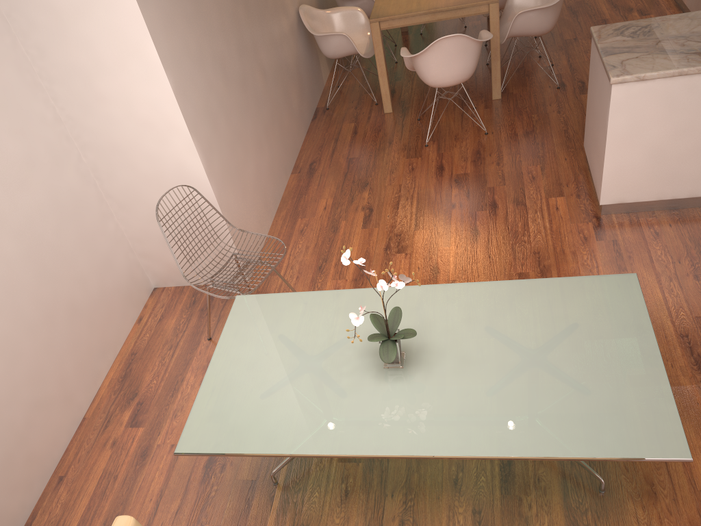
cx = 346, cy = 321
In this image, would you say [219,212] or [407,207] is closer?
[219,212]

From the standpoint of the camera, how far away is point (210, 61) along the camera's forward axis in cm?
362

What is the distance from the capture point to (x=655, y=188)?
3.62m

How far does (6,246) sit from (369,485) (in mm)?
2094

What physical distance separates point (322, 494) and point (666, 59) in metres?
2.90

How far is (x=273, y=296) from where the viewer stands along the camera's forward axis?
9.79ft

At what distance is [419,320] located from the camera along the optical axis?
2.66m

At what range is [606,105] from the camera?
135 inches

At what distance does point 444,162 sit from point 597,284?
233 centimetres

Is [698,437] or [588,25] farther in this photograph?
[588,25]

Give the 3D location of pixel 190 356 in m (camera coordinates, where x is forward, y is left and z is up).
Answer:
(3.63, 0.94, -0.21)

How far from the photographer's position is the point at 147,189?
11.9 feet

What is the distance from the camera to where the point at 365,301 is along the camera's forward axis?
283 cm

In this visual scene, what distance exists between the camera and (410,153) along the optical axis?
15.9ft

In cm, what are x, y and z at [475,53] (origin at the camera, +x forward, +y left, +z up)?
(442, -95, 197)

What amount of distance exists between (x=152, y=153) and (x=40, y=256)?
842mm

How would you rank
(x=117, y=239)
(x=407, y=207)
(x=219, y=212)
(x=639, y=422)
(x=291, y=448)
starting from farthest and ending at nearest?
(x=407, y=207)
(x=117, y=239)
(x=219, y=212)
(x=291, y=448)
(x=639, y=422)

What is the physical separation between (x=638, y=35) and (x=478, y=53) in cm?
124

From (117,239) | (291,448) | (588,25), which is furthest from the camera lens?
(588,25)

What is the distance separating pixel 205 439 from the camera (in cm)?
242

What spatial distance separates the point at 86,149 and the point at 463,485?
278 cm

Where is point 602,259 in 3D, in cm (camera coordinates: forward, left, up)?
(353, -150, 37)
